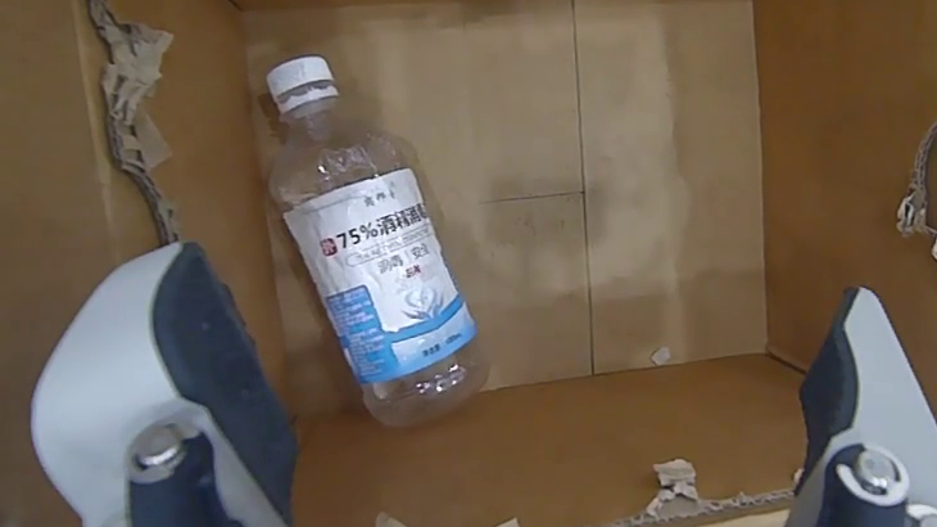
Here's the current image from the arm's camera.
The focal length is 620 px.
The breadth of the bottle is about 0.062 m.
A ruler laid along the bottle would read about 0.180 m.
